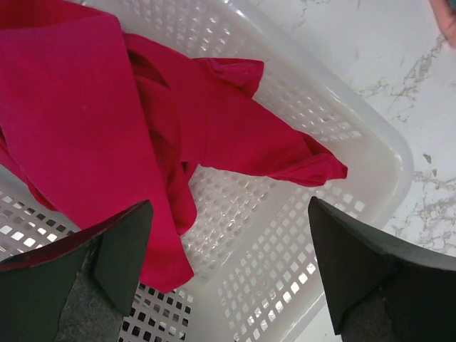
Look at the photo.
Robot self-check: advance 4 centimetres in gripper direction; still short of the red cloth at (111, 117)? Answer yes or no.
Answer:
Yes.
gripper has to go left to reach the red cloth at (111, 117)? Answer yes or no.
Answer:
Yes.
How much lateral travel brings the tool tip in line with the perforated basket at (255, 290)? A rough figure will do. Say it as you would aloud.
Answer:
Two centimetres to the right.
